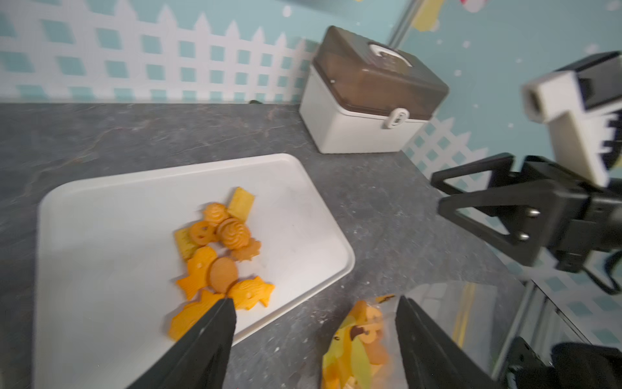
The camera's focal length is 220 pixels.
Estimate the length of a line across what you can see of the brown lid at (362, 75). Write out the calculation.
Actual span ≈ 33.4 cm
Opposite edges: (315, 58), (439, 104)
Span in the image = sqrt((439 - 315)^2 + (104 - 58)^2) = 132 px
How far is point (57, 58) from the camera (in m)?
0.361
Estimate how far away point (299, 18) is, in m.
0.528
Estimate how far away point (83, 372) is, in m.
0.208
